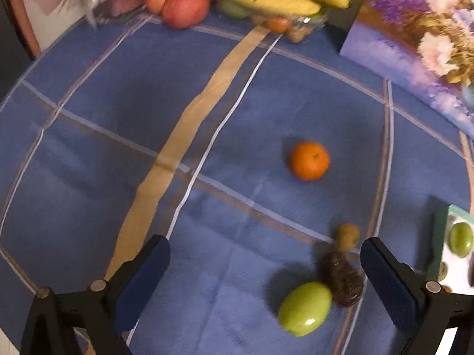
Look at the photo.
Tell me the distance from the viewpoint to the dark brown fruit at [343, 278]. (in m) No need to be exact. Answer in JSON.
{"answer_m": 0.18}
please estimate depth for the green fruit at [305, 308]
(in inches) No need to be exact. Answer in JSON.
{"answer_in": 6}
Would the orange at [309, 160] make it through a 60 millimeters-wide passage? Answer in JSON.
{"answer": true}
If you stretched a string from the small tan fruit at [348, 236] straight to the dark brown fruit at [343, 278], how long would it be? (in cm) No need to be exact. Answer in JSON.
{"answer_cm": 4}
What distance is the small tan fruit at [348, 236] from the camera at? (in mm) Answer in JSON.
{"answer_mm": 200}
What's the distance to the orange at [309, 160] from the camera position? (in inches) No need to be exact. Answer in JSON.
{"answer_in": 8}
